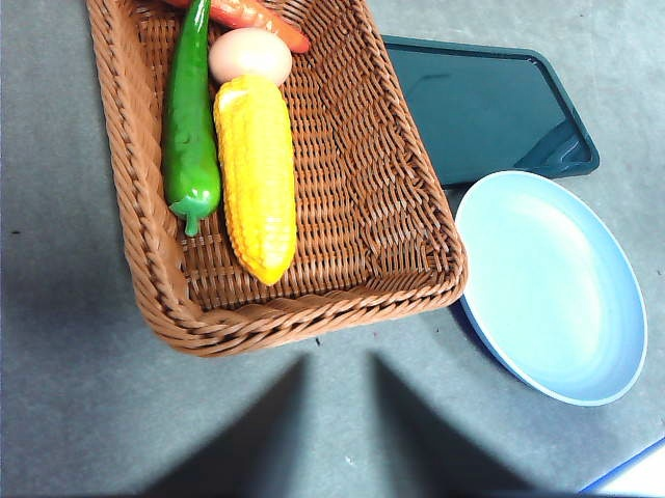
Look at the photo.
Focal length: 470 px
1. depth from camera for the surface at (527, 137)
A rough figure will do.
49 cm
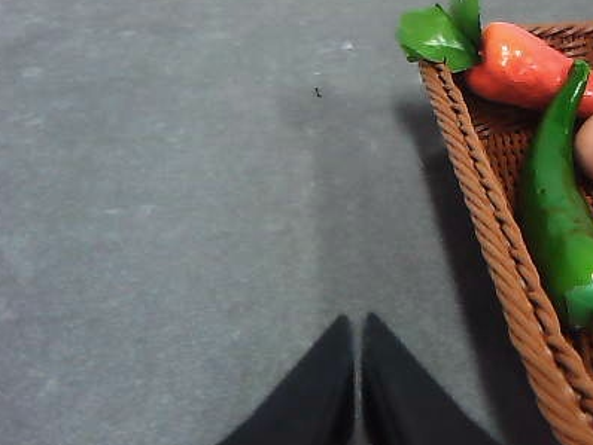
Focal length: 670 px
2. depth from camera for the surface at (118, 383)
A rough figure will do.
28 cm
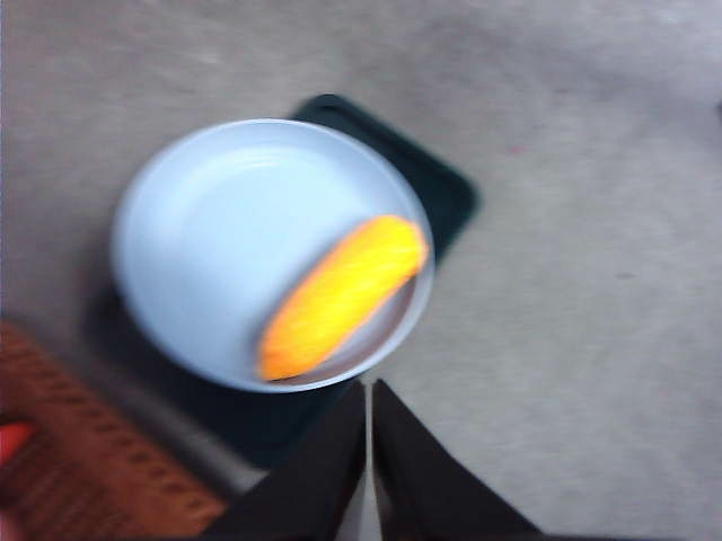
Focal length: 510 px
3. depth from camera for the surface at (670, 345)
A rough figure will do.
38 cm
